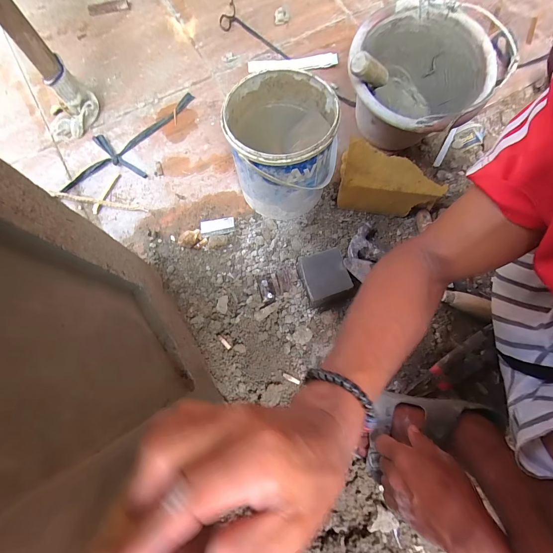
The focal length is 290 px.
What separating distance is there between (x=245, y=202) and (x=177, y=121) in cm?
25.1

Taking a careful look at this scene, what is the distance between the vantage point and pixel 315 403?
0.214 m

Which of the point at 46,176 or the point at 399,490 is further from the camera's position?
the point at 46,176

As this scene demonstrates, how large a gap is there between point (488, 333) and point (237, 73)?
0.747 m

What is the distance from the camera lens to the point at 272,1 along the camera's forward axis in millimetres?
764

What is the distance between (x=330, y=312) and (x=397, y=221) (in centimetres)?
24.5

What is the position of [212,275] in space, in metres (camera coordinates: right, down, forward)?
(-0.124, -0.001, 0.560)

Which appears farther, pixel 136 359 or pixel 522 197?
pixel 136 359

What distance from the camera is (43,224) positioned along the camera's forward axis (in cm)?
26.0

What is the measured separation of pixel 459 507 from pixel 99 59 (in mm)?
1023

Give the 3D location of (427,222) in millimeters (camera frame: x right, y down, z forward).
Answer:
(292, -104, 557)

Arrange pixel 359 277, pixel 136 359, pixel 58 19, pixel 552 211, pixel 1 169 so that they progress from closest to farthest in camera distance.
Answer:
pixel 552 211
pixel 1 169
pixel 136 359
pixel 359 277
pixel 58 19

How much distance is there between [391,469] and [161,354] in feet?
1.044

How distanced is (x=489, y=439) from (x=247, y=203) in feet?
1.778

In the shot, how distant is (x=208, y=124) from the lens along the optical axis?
25.70 inches

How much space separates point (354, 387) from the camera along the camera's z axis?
21.3 cm

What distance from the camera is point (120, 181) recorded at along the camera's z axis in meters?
0.615

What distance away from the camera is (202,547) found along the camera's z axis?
0.427ft

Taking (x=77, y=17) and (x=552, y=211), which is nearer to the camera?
(x=552, y=211)

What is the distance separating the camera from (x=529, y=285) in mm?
376

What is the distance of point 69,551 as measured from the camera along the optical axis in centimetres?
11.3

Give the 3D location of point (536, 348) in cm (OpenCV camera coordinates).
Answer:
(31.5, 8.7, 35.0)

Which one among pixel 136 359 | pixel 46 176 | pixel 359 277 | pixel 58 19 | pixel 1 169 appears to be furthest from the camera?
pixel 58 19
